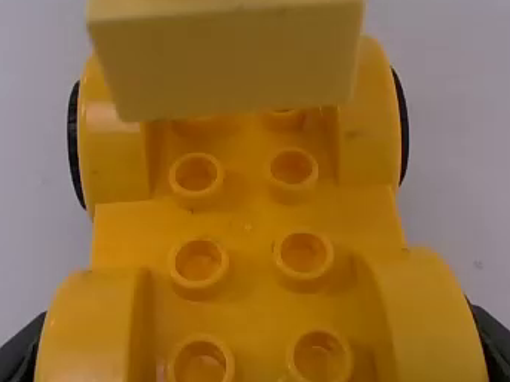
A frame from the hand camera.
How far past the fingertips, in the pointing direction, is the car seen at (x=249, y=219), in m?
approx. 0.011 m
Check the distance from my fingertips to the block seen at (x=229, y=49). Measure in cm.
approx. 5.0 cm
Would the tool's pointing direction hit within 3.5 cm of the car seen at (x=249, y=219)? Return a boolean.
true
